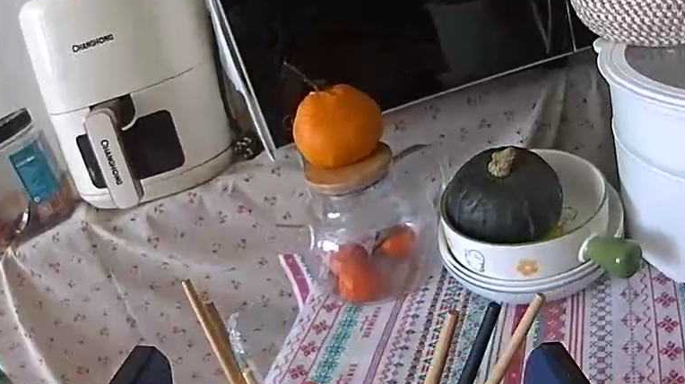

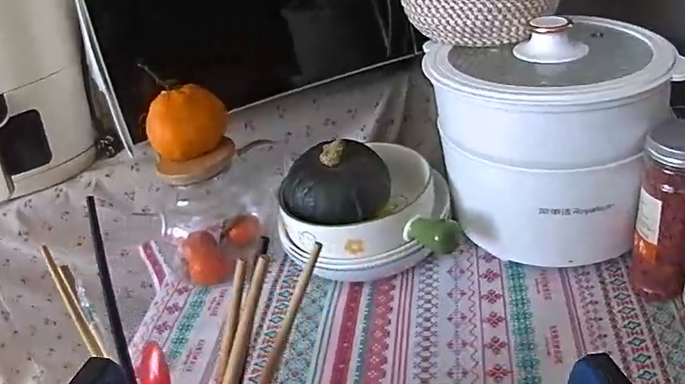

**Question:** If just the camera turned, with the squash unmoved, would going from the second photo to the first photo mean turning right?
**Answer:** no

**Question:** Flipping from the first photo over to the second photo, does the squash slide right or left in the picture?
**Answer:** left

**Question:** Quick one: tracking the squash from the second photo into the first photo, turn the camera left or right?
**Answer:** right

